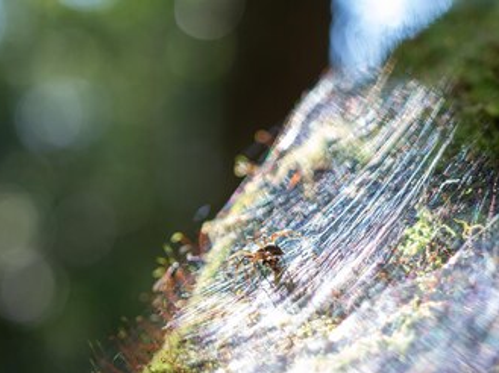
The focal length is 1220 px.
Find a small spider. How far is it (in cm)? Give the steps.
Location: (267, 253)
Endpoints: (228, 260), (298, 235)
Size in pixels = sqrt((298 - 228)**2 + (260 - 235)**2) = 74 px
Actual size ~ 1.4 cm
Depth = focal length * actual size / size in pixels = 1220 * 1.4 / 74 = 23.1 cm
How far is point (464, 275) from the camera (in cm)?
20.5
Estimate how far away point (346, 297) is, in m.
0.216
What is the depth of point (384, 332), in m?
0.201
